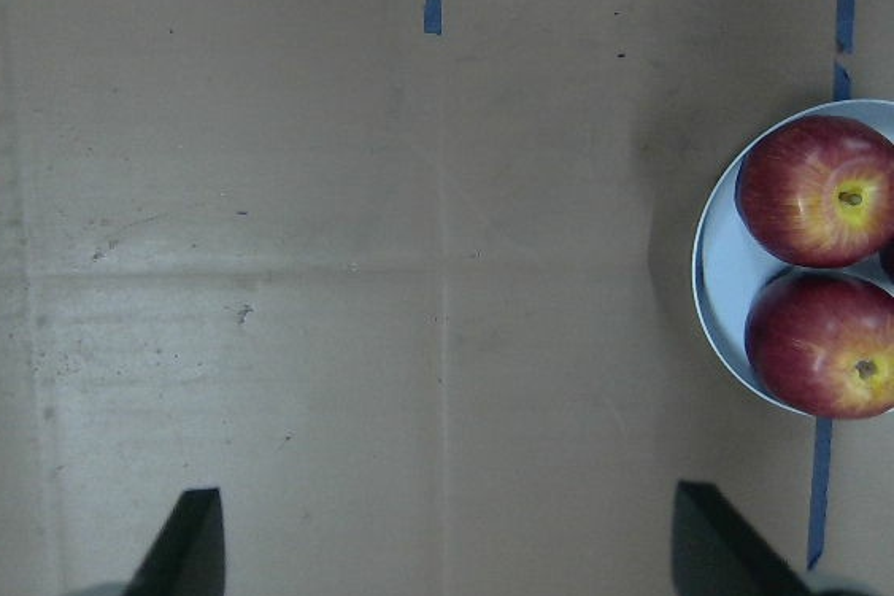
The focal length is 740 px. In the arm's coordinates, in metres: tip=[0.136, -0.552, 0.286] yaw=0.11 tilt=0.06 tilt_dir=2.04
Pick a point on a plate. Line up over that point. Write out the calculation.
Plate: pixel (732, 267)
Going straight down, the gripper lands at: (421, 307)
Offset right in the picture ≈ 0.181 m
Offset up in the picture ≈ 0.021 m
Picture right, in the arm's axes = (cos(yaw), sin(yaw)) = (cos(0.11), sin(0.11)) = (0.994, 0.110)
Picture up, in the arm's axes = (-sin(yaw), cos(yaw)) = (-0.110, 0.994)
Move = offset right × picture right + offset up × picture up = 0.181 × (0.994, 0.110) + 0.021 × (-0.110, 0.994) = (0.178, 0.041) m
New position = tip + move = (0.136, -0.552) + (0.178, 0.041) = (0.314, -0.511) m
Length of the move = √(0.178² + 0.041²) = 0.183 m
Lined up to begin with (within 0.02 m)? 0.183 ≥ 0.02, so no
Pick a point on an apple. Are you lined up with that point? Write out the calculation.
Apple: pixel (815, 188)
Going straight down, the gripper lands at: (421, 307)
Offset right in the picture ≈ 0.193 m
Offset up in the picture ≈ 0.066 m
Picture right, in the arm's axes = (cos(yaw), sin(yaw)) = (cos(0.11), sin(0.11)) = (0.994, 0.110)
Picture up, in the arm's axes = (-sin(yaw), cos(yaw)) = (-0.110, 0.994)
Move = offset right × picture right + offset up × picture up = 0.193 × (0.994, 0.110) + 0.066 × (-0.110, 0.994) = (0.185, 0.087) m
New position = tip + move = (0.136, -0.552) + (0.185, 0.087) = (0.321, -0.465) m
Length of the move = √(0.185² + 0.087²) = 0.204 m
Lined up (within 0.02 m)? 0.204 ≥ 0.02, so no
